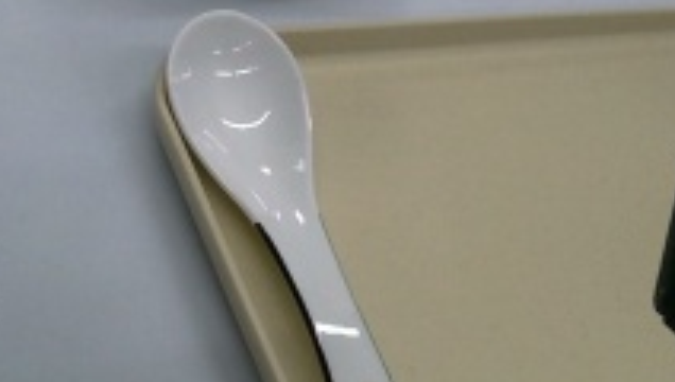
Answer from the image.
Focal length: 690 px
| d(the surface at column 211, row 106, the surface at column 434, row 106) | 4 in. |
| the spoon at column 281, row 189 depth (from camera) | 7 in. |
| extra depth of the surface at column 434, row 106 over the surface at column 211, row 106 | 2 in. |
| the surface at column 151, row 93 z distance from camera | 8 in. |
